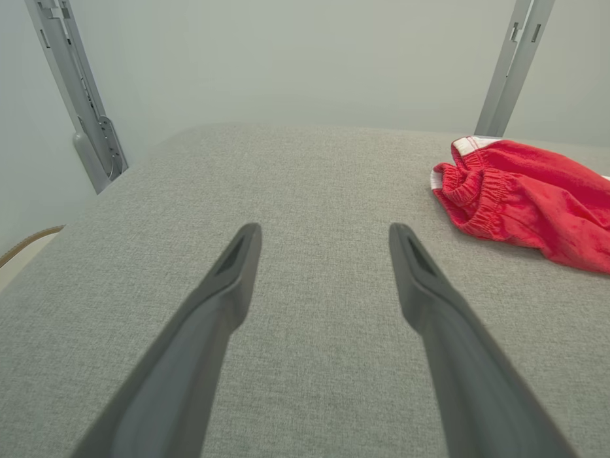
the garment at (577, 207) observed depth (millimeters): 260
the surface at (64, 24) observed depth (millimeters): 684
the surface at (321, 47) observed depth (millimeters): 688
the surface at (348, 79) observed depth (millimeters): 723
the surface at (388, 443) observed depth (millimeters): 180
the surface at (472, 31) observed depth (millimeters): 629
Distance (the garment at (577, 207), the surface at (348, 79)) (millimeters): 584
